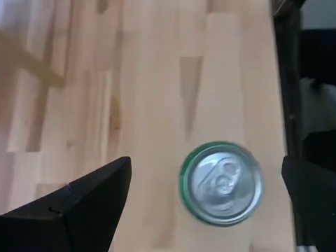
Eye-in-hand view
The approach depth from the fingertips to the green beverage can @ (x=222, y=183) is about 4 cm.
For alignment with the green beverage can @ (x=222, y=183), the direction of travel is right.
